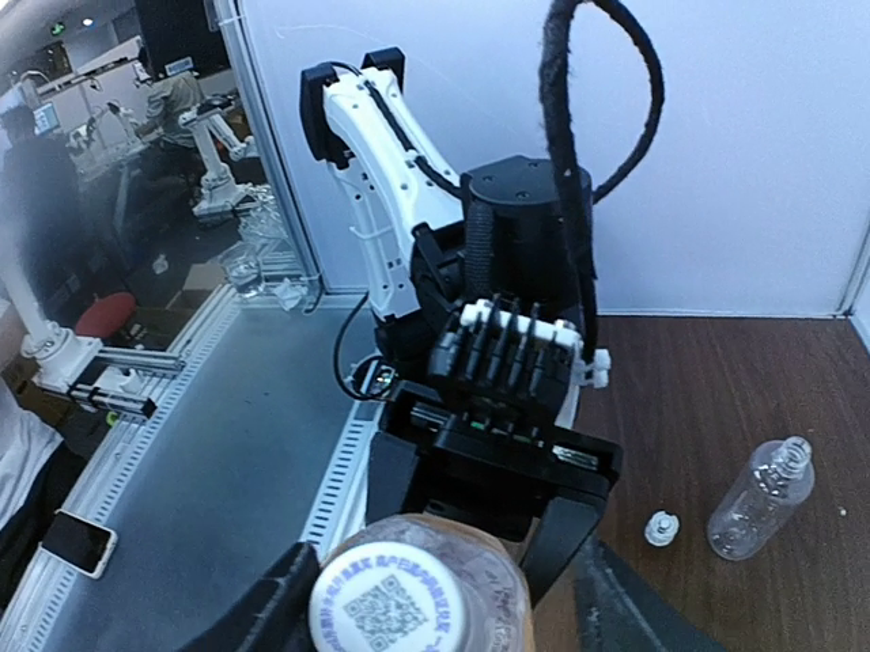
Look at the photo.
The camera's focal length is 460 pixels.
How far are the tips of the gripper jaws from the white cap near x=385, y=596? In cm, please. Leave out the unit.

2.4

